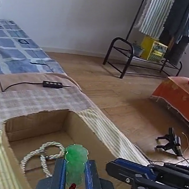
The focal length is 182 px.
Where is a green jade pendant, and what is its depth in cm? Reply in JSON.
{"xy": [76, 161], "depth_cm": 11.9}
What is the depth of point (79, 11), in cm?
164.9
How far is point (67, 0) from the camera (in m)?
1.502
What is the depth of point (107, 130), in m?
0.505
